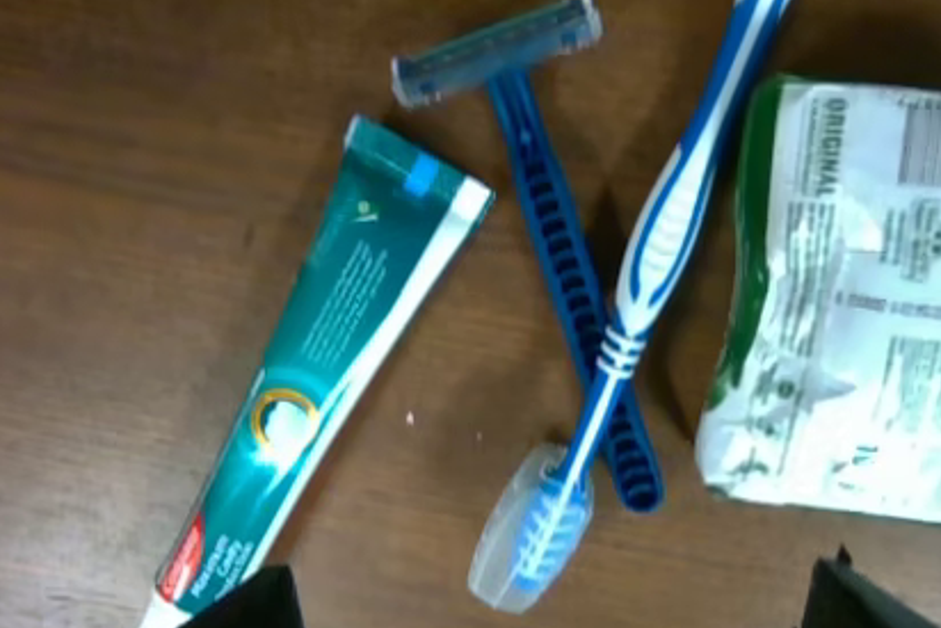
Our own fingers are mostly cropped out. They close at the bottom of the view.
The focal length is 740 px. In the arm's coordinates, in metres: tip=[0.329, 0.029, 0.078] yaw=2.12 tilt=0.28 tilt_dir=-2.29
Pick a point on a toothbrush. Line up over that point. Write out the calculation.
Toothbrush: pixel (544, 510)
Spot straight below the gripper: (584, 433)
Gap right in the image ~ -0.008 m
Gap up in the image ~ -0.017 m
Image right, in the arm's axes = (cos(yaw), sin(yaw)) = (cos(2.12), sin(2.12)) = (-0.522, 0.853)
Image up, in the arm's axes = (-sin(yaw), cos(yaw)) = (-0.853, -0.522)
Move = gap right * image right + gap up * image up = -0.008 * (-0.522, 0.853) + (-0.017) * (-0.853, -0.522) = (0.019, 0.002) m
Target = tip + move = (0.329, 0.029) + (0.019, 0.002) = (0.348, 0.031) m
Distance to move = sqrt(0.019**2 + 0.002**2) = 0.019 m
Lined up already (within 0.02 m)? 0.019 < 0.02, so yes
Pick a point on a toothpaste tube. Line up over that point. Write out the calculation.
Toothpaste tube: pixel (407, 204)
Spot straight below the gripper: (584, 433)
Gap right in the image ~ -0.040 m
Gap up in the image ~ 0.049 m
Image right, in the arm's axes = (cos(yaw), sin(yaw)) = (cos(2.12), sin(2.12)) = (-0.522, 0.853)
Image up, in the arm's axes = (-sin(yaw), cos(yaw)) = (-0.853, -0.522)
Move = gap right * image right + gap up * image up = -0.040 * (-0.522, 0.853) + 0.049 * (-0.853, -0.522) = (-0.021, -0.060) m
Target = tip + move = (0.329, 0.029) + (-0.021, -0.060) = (0.308, -0.031) m
Distance to move = sqrt((-0.021)**2 + (-0.060)**2) = 0.064 m
Lined up already (within 0.02 m)? 0.064 >= 0.02, so no
